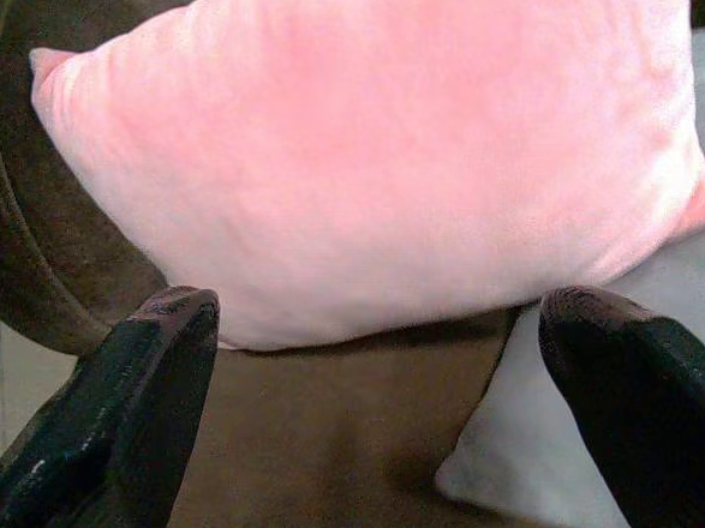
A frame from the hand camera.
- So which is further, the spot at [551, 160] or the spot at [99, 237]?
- The spot at [99, 237]
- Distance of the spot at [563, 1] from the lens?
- 202 mm
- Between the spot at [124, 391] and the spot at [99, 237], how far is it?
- 317 mm
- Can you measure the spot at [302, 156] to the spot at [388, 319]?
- 112 mm
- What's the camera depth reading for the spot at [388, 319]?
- 293 mm
